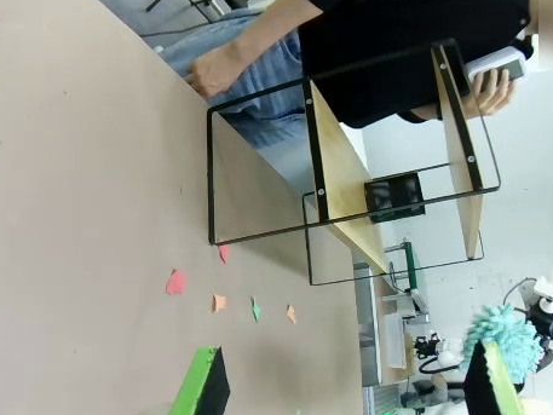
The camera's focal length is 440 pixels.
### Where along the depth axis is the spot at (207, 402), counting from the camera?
Measured from the camera, the spot at (207, 402) is 11.5 cm away.

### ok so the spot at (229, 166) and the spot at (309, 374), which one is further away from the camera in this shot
Comparing how far the spot at (229, 166) and the spot at (309, 374) are from the camera, the farther is the spot at (309, 374).

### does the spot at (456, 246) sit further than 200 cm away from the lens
Yes

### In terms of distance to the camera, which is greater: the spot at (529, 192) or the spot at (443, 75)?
Of the spot at (529, 192) and the spot at (443, 75), the one with the larger depth is the spot at (529, 192).

